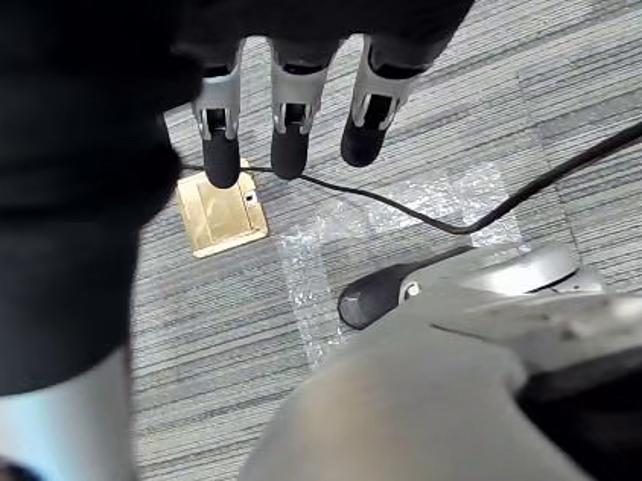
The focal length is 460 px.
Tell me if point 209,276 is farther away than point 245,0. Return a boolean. true
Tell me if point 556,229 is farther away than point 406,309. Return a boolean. true
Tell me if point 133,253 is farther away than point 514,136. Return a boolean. false
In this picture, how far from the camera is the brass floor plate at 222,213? 64.7 cm
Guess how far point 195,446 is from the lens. 64.2 cm
